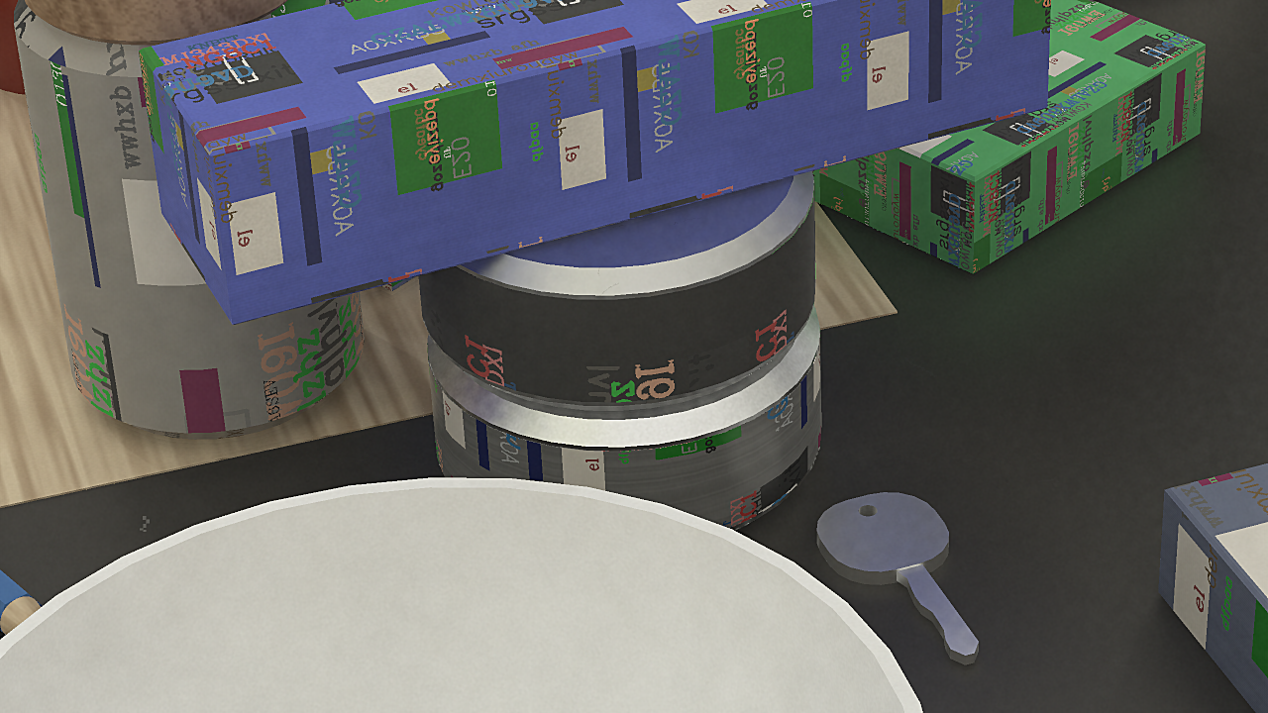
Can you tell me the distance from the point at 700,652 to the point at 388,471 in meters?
0.148

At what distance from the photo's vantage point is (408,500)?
0.601 m

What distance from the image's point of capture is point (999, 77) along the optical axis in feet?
2.274

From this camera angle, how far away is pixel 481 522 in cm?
60.3

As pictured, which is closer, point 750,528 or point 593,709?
point 593,709

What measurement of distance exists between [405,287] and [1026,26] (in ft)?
0.577

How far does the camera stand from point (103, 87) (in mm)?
681

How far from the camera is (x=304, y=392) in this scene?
28.84 inches

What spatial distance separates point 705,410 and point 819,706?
4.57 inches

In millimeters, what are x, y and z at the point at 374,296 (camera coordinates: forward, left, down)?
(783, 62, -14)

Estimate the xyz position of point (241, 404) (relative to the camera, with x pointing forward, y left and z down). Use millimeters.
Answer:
(725, 87, 11)

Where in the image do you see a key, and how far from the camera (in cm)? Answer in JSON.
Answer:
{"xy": [896, 555], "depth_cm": 68.6}

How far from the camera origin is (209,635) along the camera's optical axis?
59.9 centimetres

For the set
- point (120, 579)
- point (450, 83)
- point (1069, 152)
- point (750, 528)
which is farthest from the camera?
point (1069, 152)

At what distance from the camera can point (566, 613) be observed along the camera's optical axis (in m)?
0.606

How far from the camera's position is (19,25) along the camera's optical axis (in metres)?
0.698

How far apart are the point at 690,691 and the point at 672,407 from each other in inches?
3.75

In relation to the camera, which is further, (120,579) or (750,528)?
(750,528)
